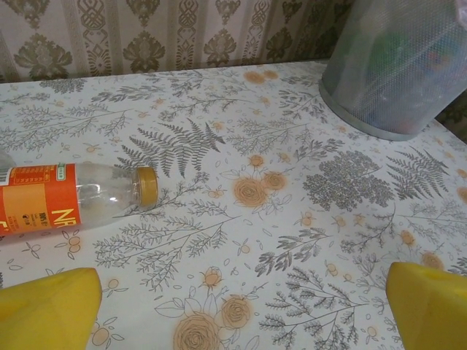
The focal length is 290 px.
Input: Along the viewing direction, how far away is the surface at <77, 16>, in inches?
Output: ~14.8 in
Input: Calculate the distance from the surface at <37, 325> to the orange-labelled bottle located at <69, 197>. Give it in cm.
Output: ~20.1 cm
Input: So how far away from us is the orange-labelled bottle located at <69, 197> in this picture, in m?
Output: ~0.243 m
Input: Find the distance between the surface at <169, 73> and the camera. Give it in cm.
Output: ~47.9 cm
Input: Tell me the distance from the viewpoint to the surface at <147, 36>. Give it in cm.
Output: ~44.3 cm
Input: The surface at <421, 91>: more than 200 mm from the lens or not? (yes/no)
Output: yes
